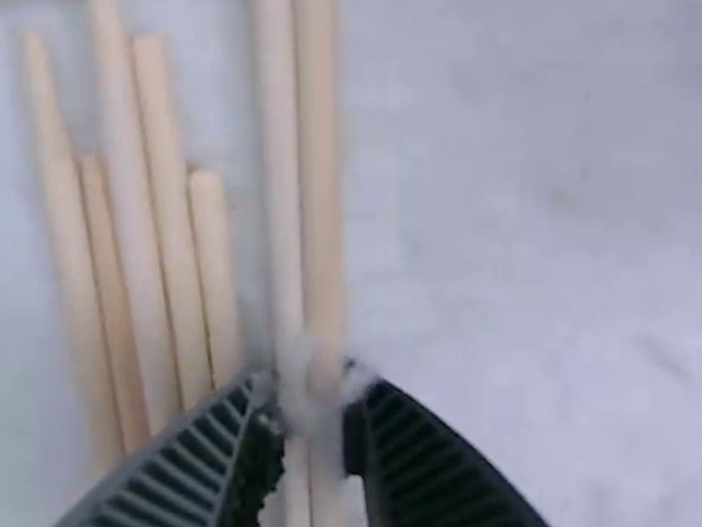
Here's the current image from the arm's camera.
[request] Tell me the distance from the viewpoint to the spot at pixel x=340, y=258. No need to be exact.
[reply] 13 cm.
[request] Can you tell how far the spot at pixel x=62, y=98 is from the camera? No need to be exact.
[reply] 11 cm.
[request] I'm checking: the spot at pixel x=528, y=2 further than 7.1 cm from the camera? Yes or no?
[reply] Yes.
[request] The spot at pixel x=605, y=453 and the spot at pixel x=62, y=98: distance? No need to be exact.
[reply] 11 cm.
[request] Work out how far the spot at pixel x=118, y=200 is from the camera's viewpoint. No need to be exact.
[reply] 13 cm.
